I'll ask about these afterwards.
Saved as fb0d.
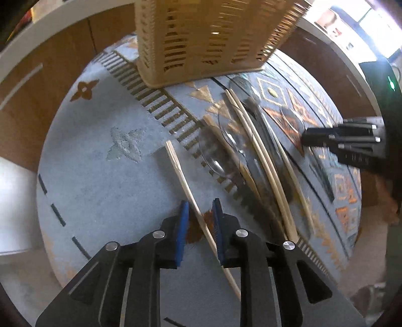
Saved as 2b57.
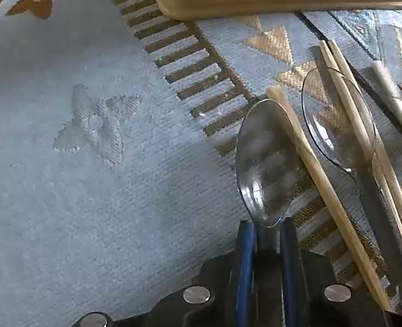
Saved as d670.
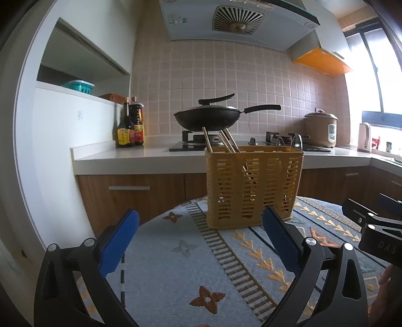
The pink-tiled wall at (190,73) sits 89.7cm from the camera.
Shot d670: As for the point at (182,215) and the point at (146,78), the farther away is the point at (146,78).
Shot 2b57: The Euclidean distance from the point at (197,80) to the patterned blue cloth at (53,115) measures 7.1cm.
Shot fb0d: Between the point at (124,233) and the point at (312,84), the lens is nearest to the point at (124,233).
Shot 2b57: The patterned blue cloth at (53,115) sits 14.3cm from the camera.
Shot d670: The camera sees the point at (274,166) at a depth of 24.3cm.
